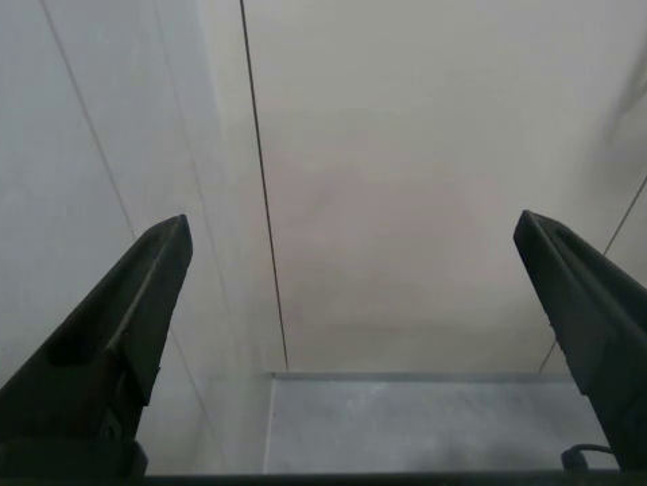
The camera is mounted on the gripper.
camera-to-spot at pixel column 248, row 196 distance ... 443 mm
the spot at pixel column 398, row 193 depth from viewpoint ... 446 mm
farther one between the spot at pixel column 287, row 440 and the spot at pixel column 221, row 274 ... the spot at pixel column 287, row 440
